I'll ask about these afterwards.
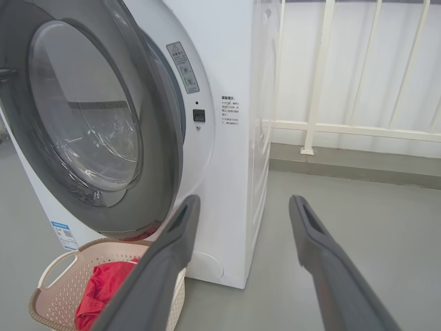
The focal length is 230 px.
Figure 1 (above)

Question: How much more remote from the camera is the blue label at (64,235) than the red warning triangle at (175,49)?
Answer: 31.5 cm

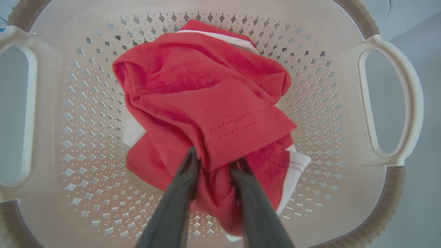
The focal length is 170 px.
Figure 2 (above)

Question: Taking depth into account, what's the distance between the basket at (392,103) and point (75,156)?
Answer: 51.1 cm

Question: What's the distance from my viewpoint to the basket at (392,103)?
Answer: 30.8 cm

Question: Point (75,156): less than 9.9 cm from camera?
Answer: nope

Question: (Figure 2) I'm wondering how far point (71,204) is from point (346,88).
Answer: 27.5 cm

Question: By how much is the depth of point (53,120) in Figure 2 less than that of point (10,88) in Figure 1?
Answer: 30.1 cm

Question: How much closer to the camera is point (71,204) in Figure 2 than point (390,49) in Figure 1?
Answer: 78.6 cm

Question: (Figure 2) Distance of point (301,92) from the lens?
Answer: 18.5 cm

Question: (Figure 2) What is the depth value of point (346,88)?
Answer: 14.5 cm

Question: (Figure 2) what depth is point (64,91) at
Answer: 17.1 cm

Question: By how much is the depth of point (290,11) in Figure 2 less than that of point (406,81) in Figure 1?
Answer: 78.2 cm

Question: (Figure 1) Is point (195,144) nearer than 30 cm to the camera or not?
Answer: nope

